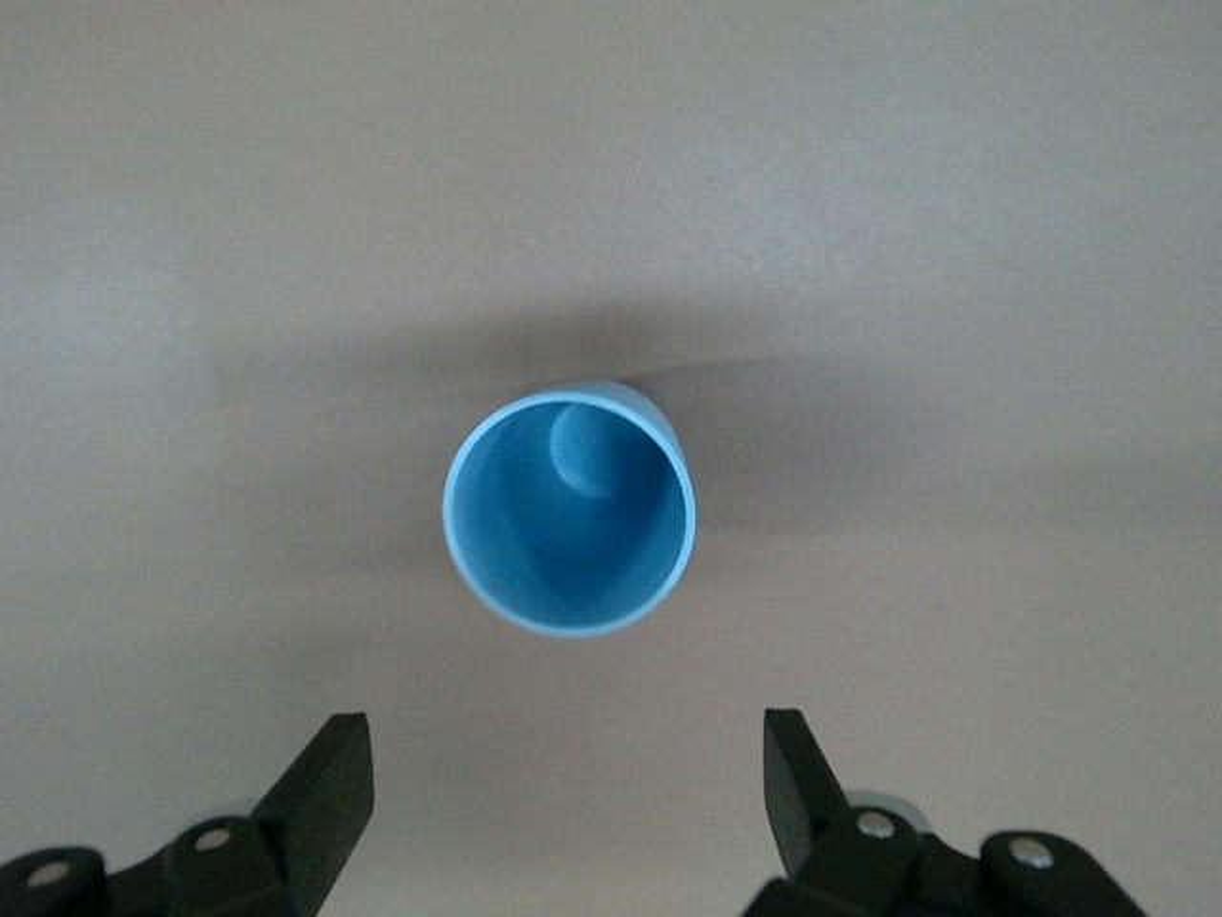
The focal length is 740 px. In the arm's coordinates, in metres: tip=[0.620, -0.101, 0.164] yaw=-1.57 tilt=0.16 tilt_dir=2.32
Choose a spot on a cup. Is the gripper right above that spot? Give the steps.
Cup: pixel (569, 497)
Spot straight below the gripper: (604, 602)
Offset right in the image ≈ -0.027 m
Offset up in the image ≈ 0.006 m
Image right, in the arm's axes = (cos(yaw), sin(yaw)) = (cos(-1.57), sin(-1.57)) = (0.001, -1.000)
Image up, in the arm's axes = (-sin(yaw), cos(yaw)) = (1.000, 0.001)
Move = offset right · image right + offset up · image up = -0.027 · (0.001, -1.000) + 0.006 · (1.000, 0.001) = (0.006, 0.027) m
New position = tip + move = (0.620, -0.101) + (0.006, 0.027) = (0.626, -0.074) m
Distance to move = √(0.006² + 0.027²) = 0.028 m
Lined up (within 0.02 m)? 0.028 ≥ 0.02, so no
